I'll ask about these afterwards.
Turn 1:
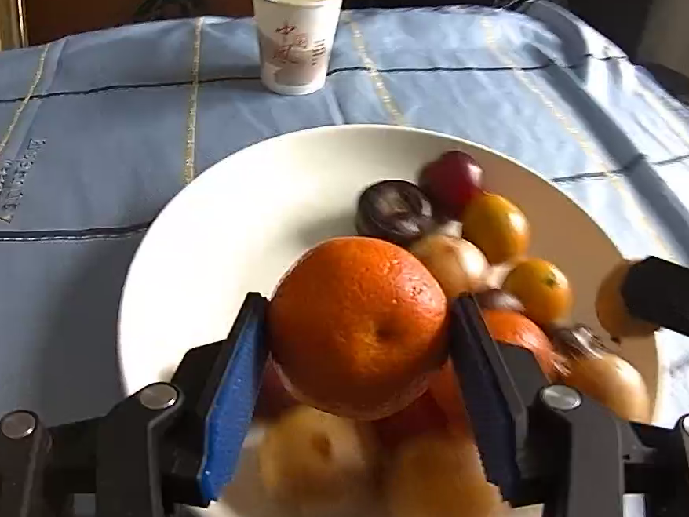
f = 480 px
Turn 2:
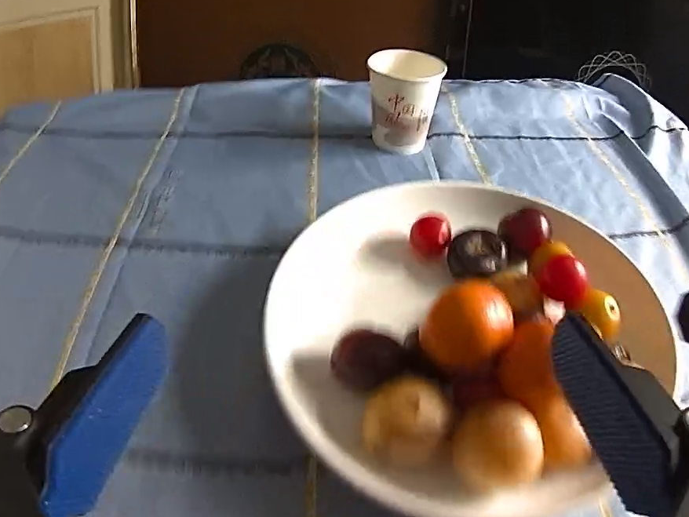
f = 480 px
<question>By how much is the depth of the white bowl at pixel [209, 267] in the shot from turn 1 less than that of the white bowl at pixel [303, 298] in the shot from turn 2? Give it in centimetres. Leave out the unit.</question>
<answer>5.5</answer>
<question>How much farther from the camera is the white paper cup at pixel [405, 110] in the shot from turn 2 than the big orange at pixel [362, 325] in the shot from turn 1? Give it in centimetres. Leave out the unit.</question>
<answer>33.7</answer>
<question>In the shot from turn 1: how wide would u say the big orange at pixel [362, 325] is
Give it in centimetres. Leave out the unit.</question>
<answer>4.2</answer>
